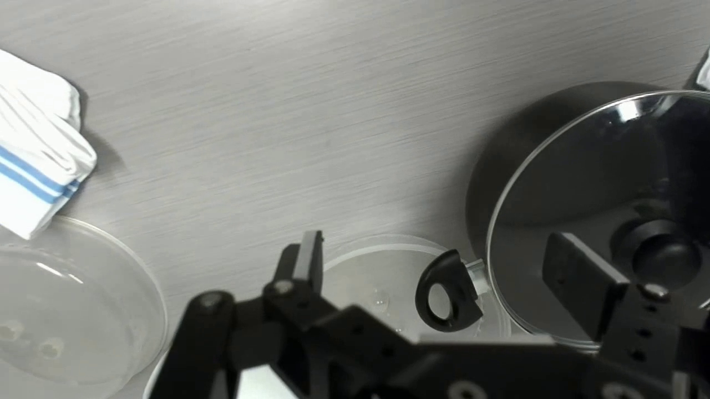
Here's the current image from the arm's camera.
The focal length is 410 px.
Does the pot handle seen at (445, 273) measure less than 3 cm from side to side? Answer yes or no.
no
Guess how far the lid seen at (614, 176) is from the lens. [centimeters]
approx. 33.0 cm
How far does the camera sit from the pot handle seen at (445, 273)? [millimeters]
approx. 365 mm
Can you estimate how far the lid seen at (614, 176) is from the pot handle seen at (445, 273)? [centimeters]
approx. 15.9 cm
